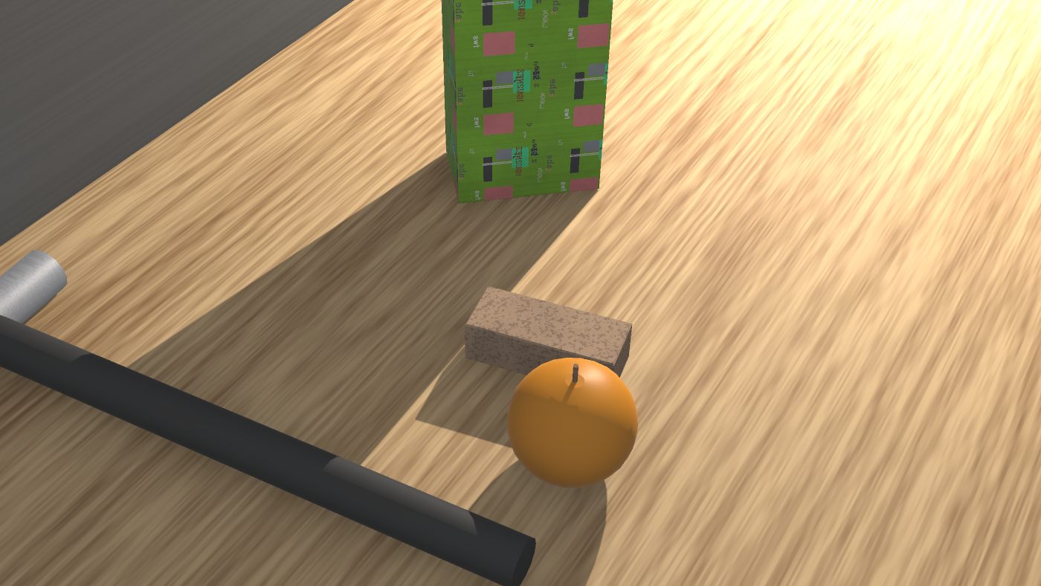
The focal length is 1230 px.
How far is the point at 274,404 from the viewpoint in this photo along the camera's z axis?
636 millimetres

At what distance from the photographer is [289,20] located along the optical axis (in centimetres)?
88.3

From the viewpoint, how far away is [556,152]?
74.8 cm

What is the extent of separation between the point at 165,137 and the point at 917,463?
1.675 ft

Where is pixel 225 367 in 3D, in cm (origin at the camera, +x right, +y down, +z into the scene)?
(-15.8, 4.0, 65.5)

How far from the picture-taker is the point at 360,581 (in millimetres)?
558

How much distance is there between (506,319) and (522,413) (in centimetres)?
8.7

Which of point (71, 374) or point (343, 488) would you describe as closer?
point (343, 488)

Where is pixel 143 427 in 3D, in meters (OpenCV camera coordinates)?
(-0.188, 0.067, 0.611)

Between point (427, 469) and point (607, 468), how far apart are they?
0.093 metres

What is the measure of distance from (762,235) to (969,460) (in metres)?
0.192

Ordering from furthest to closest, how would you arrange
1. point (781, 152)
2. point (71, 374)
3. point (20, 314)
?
point (781, 152) → point (20, 314) → point (71, 374)

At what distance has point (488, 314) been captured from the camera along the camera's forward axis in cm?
65.0

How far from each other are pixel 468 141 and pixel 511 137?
2.6 cm

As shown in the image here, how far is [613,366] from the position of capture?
0.625m

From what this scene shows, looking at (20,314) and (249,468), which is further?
(20,314)

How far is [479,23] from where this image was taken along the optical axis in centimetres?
67.8

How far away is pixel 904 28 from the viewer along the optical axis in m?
0.925

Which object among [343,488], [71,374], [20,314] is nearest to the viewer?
[343,488]

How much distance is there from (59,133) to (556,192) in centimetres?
30.2

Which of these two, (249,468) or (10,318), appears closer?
(249,468)

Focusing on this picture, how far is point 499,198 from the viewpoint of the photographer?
763mm

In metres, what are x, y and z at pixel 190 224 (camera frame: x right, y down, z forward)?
(-0.200, -0.042, 0.742)
